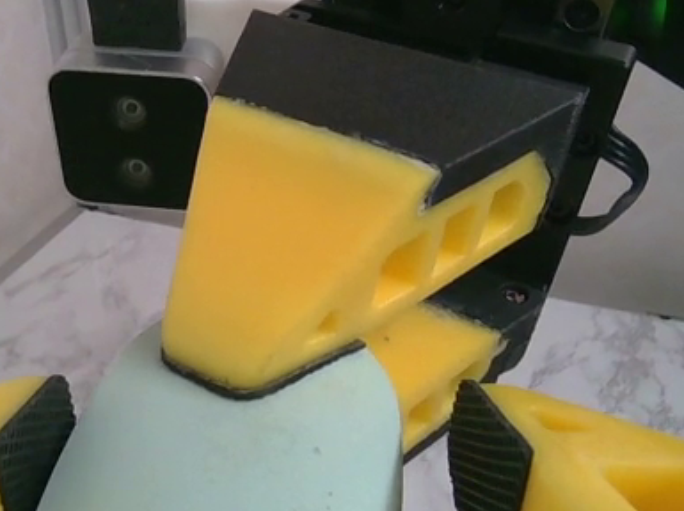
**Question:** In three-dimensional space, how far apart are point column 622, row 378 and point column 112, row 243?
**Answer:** about 51.5 centimeters

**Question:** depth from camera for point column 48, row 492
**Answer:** about 8.2 centimeters

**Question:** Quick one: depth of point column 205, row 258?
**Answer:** about 9.2 centimeters

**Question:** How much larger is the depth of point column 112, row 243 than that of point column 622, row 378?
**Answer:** about 13.6 centimeters

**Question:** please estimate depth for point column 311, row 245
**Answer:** about 8.9 centimeters

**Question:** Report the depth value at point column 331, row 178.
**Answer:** about 8.9 centimeters

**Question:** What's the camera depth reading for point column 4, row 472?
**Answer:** about 7.1 centimeters

